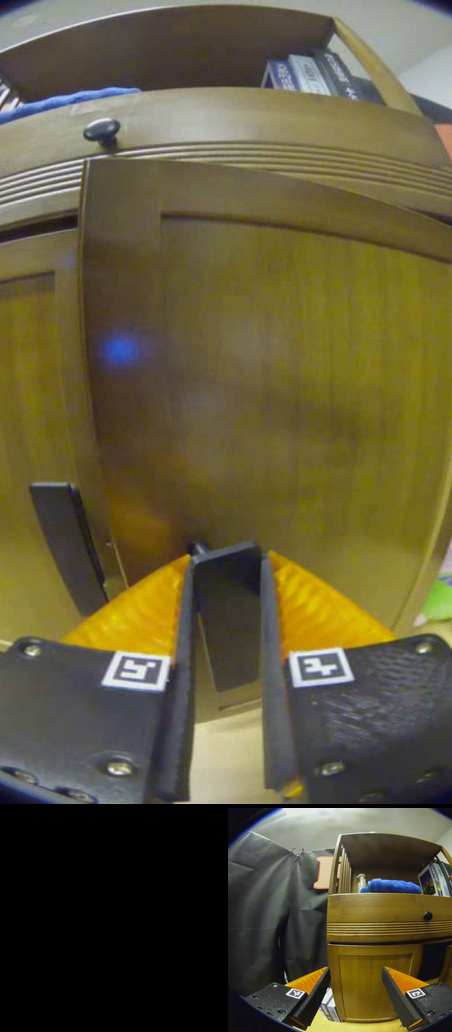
Distance (the shoe cabinet at (399, 908), the pump bottle at (361, 882)) = 324 millimetres
measured depth of the folded blue towel at (393, 887) = 261 millimetres
the pump bottle at (361, 882) distance from lens = 490 millimetres
the shoe cabinet at (399, 908) depth value = 227 millimetres
d_depth(the spot at (433, 893), the spot at (345, 897)) = 66 millimetres
the dark knob at (428, 916) z distance from camera = 194 millimetres
the spot at (405, 969) depth (from camera) = 220 millimetres
distance from the folded blue towel at (393, 887) to the dark knob at (428, 916) = 136 millimetres
